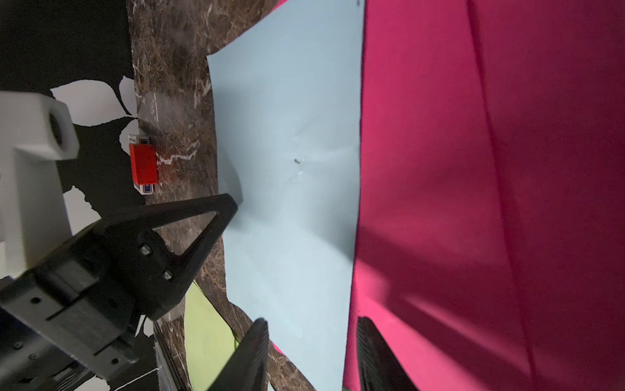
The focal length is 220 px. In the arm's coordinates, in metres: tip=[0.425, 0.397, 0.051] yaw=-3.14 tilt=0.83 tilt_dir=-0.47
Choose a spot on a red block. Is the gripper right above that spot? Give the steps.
Red block: pixel (142, 151)
Going straight down, the gripper lands at: (349, 298)
Gap right in the picture: about -0.361 m
Gap up in the picture: about 0.089 m
Picture right, in the arm's axes = (cos(yaw), sin(yaw)) = (cos(-3.14), sin(-3.14)) = (-1.000, -0.002)
Picture up, in the arm's axes = (-sin(yaw), cos(yaw)) = (0.002, -1.000)
Move = gap right * picture right + gap up * picture up = -0.361 * (-1.000, -0.002) + 0.089 * (0.002, -1.000) = (0.361, -0.088) m
Goal = tip + move = (0.425, 0.397) + (0.361, -0.088) = (0.786, 0.309) m
Length of the move = sqrt(0.361^2 + (-0.088)^2) = 0.372 m
Lined up (within 0.02 m)? 0.372 >= 0.02, so no
